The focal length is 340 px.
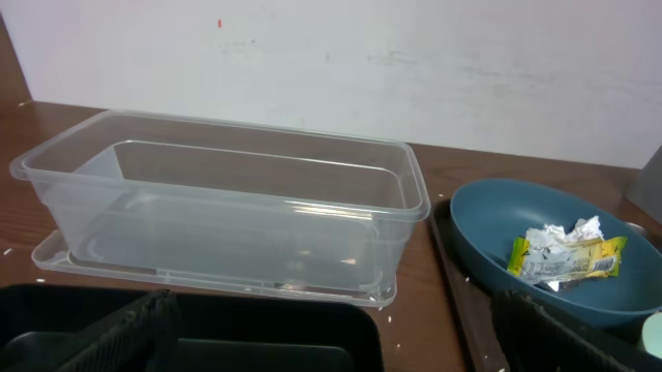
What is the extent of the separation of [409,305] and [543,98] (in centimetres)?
47.2

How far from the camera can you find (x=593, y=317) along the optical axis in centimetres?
26.0

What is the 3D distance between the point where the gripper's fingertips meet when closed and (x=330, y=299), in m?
0.214

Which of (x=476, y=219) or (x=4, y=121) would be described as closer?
(x=476, y=219)

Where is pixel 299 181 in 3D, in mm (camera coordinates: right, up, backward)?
(-39, 6, -387)

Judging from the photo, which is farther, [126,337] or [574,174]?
[574,174]

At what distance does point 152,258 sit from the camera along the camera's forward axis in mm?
297

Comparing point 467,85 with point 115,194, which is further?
point 467,85

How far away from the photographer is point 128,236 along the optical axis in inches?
11.15

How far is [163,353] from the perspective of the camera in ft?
0.288

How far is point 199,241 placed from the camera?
28.2 centimetres

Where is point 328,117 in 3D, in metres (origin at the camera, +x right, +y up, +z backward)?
(-0.008, 0.124, -0.602)

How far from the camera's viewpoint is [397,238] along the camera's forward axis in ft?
0.851

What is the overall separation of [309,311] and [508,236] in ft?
0.917

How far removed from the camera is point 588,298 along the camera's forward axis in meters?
0.325

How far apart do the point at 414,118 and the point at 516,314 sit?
54.4 centimetres

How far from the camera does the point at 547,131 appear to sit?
1.974ft

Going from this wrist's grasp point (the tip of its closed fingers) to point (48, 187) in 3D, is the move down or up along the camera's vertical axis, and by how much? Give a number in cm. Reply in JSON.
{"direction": "up", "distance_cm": 3.3}

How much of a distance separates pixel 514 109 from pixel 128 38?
0.661m

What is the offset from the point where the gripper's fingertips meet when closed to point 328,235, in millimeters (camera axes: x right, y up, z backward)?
(-3, -4, -169)

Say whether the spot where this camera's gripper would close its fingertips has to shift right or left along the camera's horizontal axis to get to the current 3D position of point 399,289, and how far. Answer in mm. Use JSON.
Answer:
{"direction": "right", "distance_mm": 65}

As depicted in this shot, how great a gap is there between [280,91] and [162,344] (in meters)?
0.536

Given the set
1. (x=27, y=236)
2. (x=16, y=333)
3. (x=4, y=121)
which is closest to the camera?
(x=16, y=333)

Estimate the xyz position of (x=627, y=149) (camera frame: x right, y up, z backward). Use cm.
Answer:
(54.5, 6.9, -61.5)

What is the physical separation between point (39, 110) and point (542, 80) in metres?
0.861

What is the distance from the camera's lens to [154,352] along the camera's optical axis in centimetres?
8.4

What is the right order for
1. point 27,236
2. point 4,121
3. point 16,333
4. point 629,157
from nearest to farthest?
point 16,333 < point 27,236 < point 4,121 < point 629,157
